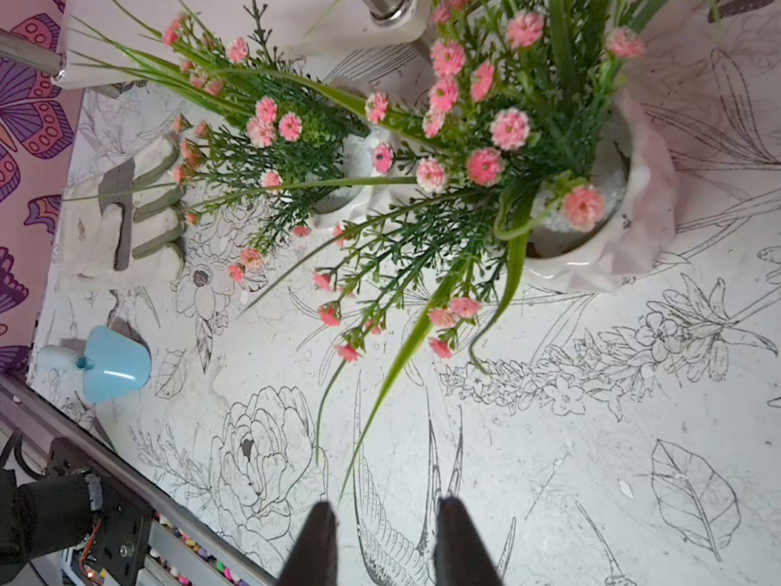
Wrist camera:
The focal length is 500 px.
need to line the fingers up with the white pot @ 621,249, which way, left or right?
I'm going with right.
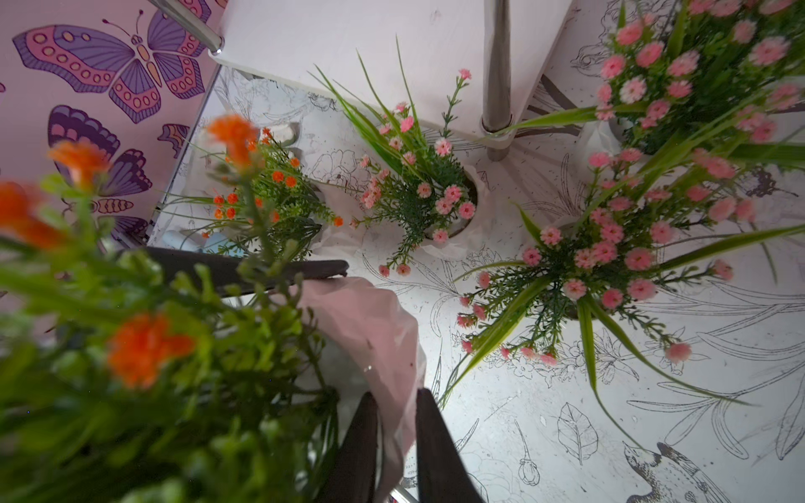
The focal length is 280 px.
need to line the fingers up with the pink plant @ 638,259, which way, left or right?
I'm going with right.
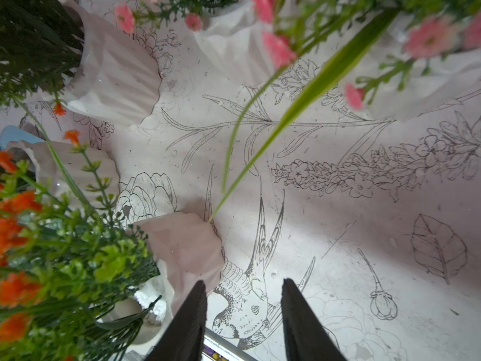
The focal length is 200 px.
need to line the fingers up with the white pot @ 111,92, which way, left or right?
I'm going with left.
